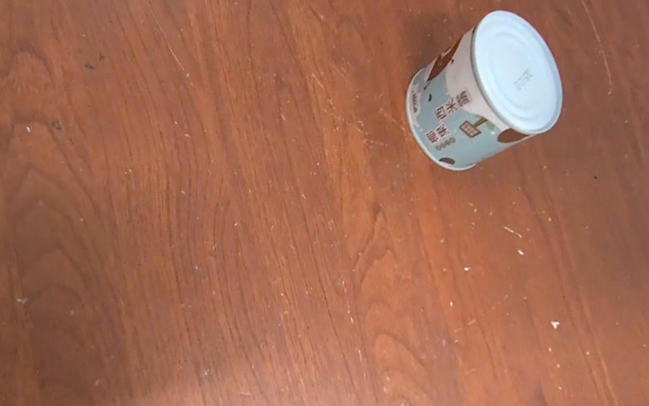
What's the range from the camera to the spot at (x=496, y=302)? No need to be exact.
32 cm

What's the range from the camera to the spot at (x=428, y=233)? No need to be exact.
31 cm

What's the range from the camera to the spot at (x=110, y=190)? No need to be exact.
22 cm

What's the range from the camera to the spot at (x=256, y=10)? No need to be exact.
29 cm

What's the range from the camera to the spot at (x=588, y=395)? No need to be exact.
35 cm

